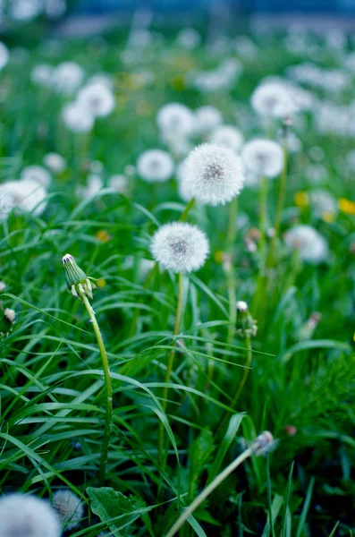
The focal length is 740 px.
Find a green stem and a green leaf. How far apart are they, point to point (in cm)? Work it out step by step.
Green stem: pixel (106, 386), depth: about 50.5 cm
Green leaf: pixel (115, 508), depth: about 52.3 cm
Gap in the image plane: about 9.0 cm
Depth gap = 52.3 - 50.5 = 1.8 cm
Distance = sqrt(gap in the image plane^2 + depth gap^2) = sqrt(9.0^2 + 1.8^2) = 9.2 cm
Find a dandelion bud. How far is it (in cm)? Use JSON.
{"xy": [76, 277], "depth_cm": 49.2}
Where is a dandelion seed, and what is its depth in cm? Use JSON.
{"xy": [213, 174], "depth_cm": 53.6}
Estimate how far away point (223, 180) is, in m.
0.534
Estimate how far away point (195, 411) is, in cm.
65.2
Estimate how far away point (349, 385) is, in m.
0.622
